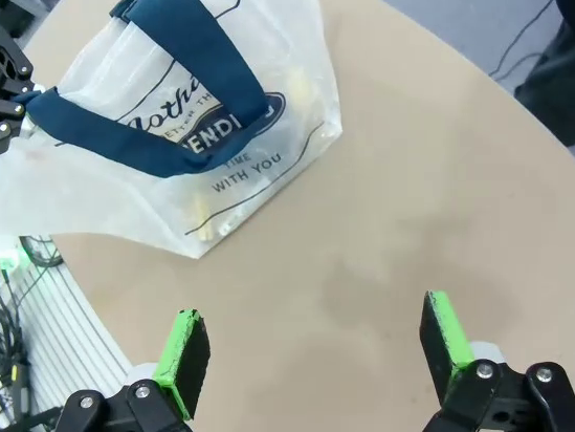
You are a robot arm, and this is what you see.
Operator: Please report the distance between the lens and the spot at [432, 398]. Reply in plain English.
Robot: From where the picture was taken, the spot at [432, 398] is about 381 millimeters away.
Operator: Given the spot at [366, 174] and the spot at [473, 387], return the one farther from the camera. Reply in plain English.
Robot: In this photo, of the spot at [366, 174] and the spot at [473, 387], the more distant one is the spot at [366, 174].
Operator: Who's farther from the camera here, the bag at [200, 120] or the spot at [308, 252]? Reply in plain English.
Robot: In terms of distance to the camera, between the bag at [200, 120] and the spot at [308, 252] the larger belongs to the spot at [308, 252].
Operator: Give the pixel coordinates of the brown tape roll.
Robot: This photo doesn't show any brown tape roll.
